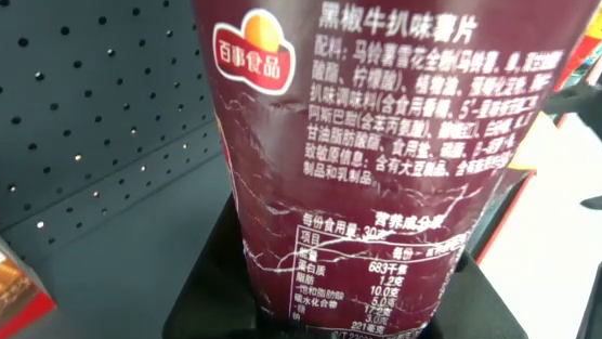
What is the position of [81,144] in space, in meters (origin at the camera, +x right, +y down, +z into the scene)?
(-0.168, -0.019, 0.266)

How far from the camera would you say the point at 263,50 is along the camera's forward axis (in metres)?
0.05

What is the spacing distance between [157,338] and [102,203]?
128 millimetres

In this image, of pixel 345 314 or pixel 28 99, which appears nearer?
pixel 345 314

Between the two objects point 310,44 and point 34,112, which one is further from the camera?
point 34,112

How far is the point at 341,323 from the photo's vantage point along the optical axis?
0.07 metres

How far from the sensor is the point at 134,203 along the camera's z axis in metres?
0.34

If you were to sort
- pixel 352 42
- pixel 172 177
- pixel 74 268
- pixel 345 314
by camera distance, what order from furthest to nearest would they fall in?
pixel 172 177
pixel 74 268
pixel 345 314
pixel 352 42

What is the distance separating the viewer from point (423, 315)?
0.07 m

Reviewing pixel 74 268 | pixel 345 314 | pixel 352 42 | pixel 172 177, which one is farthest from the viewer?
pixel 172 177

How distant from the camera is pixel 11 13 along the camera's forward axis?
0.19 metres

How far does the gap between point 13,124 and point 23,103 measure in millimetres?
15

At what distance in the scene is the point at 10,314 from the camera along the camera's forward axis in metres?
0.24

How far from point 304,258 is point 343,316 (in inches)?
0.67

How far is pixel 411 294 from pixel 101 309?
29.7 cm

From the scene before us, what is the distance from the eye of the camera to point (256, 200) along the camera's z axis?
2.48 inches

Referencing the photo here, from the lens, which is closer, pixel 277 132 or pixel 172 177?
pixel 277 132

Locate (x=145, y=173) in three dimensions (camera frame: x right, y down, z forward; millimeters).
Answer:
(-147, 4, 331)

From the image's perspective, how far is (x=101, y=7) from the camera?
0.735 feet

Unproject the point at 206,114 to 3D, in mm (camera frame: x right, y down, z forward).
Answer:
(-94, -54, 350)

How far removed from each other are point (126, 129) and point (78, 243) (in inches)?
4.49

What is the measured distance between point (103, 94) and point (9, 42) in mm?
65

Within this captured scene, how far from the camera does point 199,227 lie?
1.156 ft
